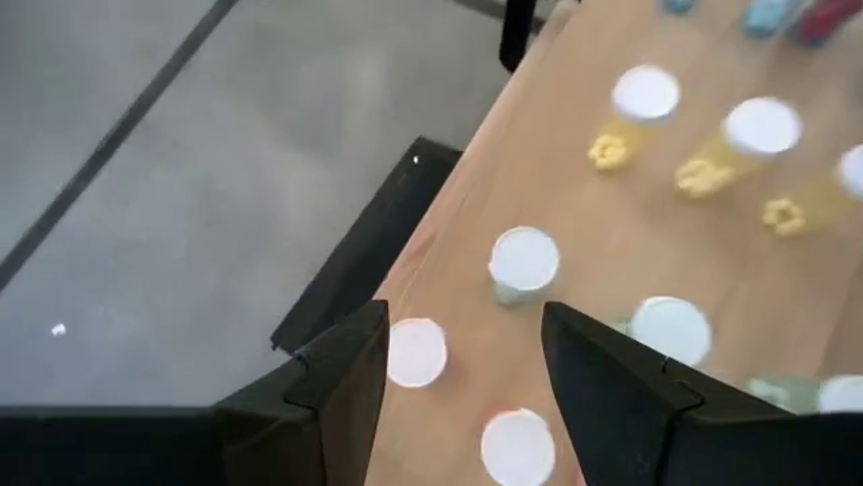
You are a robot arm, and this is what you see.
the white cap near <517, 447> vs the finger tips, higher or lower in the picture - lower
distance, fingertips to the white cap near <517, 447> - 3 inches
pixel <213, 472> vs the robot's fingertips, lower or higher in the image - lower
